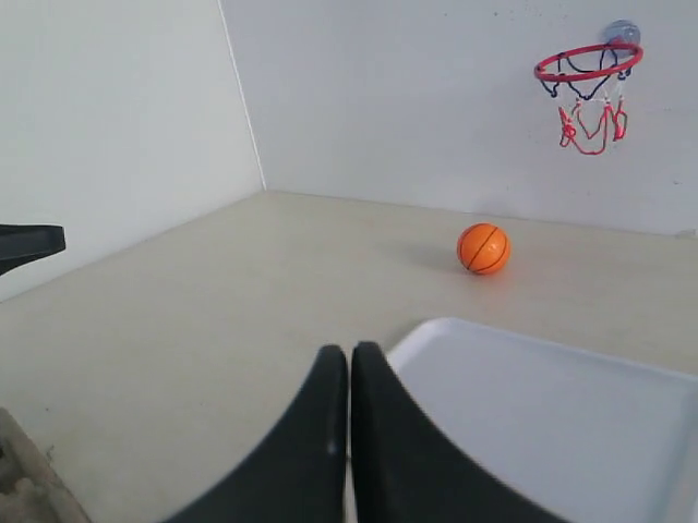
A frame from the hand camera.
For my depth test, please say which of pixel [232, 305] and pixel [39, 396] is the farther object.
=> Pixel [232, 305]
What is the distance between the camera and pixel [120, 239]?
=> 99.5cm
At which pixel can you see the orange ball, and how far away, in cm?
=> [482, 247], 59.4cm
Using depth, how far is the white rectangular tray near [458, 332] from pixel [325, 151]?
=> 57.8cm
